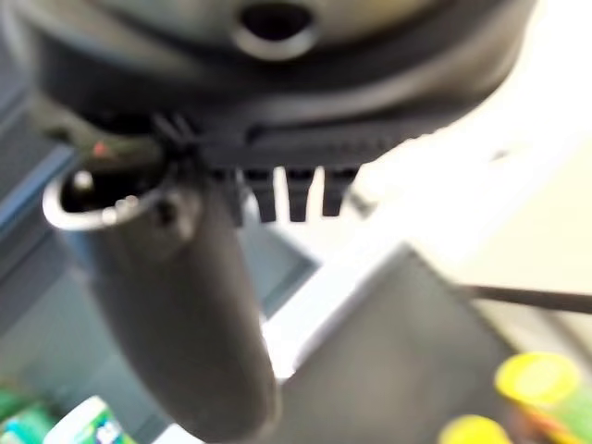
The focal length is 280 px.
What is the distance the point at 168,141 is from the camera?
0.062 metres

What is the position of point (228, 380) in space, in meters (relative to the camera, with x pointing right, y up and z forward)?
(-0.019, -0.043, 0.080)

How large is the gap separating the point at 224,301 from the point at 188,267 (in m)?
0.016

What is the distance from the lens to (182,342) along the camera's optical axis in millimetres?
74

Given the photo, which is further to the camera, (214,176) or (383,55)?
(214,176)

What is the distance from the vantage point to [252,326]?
88 mm

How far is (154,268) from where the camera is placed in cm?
6.4

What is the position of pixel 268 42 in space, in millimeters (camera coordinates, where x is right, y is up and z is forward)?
(-4, 30, 44)

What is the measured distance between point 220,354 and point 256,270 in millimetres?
441

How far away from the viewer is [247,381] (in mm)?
83

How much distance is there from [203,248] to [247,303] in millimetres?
25

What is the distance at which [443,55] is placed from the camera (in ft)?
0.147

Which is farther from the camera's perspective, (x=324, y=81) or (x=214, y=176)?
(x=214, y=176)

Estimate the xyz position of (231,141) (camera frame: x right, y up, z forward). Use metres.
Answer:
(-0.014, 0.020, 0.062)

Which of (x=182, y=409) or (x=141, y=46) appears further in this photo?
(x=182, y=409)

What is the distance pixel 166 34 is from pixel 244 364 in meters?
0.081

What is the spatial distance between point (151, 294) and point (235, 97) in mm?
48

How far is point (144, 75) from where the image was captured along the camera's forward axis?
0.157ft

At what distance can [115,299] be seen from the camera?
6.5cm

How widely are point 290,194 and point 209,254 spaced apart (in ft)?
0.139

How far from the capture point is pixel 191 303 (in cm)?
7.1
